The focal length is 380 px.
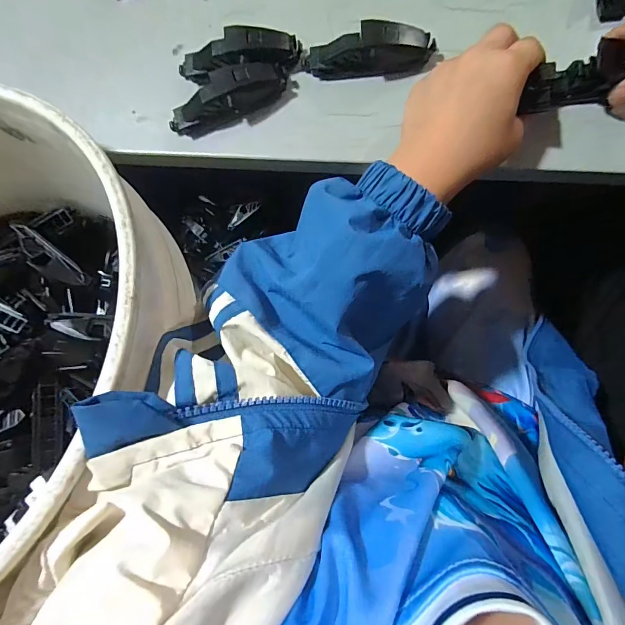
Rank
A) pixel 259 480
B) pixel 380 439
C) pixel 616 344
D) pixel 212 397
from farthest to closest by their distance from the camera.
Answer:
pixel 616 344 > pixel 380 439 > pixel 212 397 > pixel 259 480

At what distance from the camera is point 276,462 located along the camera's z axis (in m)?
0.15

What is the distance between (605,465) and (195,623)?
16.3cm

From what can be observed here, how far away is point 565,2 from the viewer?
0.771 feet

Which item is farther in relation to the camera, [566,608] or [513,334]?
[513,334]

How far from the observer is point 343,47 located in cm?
23.5

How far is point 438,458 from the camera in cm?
18.1

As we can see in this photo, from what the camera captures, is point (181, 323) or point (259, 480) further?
point (181, 323)

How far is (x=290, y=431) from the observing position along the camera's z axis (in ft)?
0.55

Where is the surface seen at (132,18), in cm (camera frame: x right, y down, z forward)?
(-13.0, -21.1, 27.3)

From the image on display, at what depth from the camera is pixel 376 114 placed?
0.802 ft

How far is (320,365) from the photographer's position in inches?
7.61

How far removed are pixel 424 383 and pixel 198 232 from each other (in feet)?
1.68

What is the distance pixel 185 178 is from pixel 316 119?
46.6 centimetres

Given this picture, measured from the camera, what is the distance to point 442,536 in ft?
0.46

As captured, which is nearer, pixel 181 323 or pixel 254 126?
pixel 181 323

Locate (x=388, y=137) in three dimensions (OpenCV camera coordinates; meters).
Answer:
(0.048, -0.111, 0.241)

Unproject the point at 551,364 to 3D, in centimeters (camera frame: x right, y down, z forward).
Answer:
(19.5, 4.2, 30.8)

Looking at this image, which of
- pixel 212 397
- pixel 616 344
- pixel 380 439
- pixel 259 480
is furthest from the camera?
pixel 616 344

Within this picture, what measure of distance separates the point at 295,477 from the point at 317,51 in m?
0.25

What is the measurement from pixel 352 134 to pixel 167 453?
214 mm

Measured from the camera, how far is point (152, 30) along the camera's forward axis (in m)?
0.27

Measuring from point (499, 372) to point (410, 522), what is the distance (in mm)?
256
